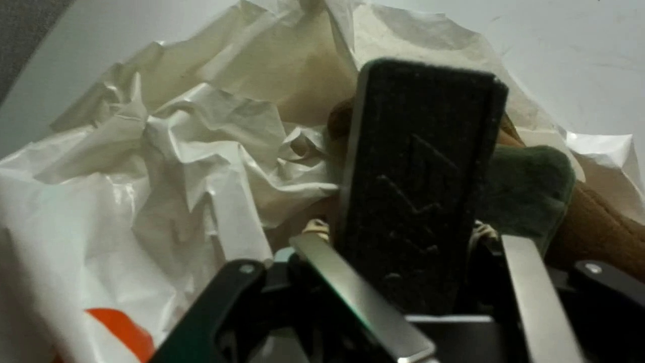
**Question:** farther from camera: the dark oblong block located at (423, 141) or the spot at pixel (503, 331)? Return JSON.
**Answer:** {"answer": "dark oblong block located at (423, 141)"}

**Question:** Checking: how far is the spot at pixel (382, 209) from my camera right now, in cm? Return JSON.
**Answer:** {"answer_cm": 13.0}

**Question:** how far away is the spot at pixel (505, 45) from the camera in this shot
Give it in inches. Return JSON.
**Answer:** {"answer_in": 9.7}

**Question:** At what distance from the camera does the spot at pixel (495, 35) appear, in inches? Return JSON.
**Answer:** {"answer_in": 9.7}

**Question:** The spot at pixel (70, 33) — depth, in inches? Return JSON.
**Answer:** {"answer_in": 9.8}

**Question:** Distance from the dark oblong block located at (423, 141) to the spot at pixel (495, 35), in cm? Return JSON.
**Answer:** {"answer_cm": 16.9}

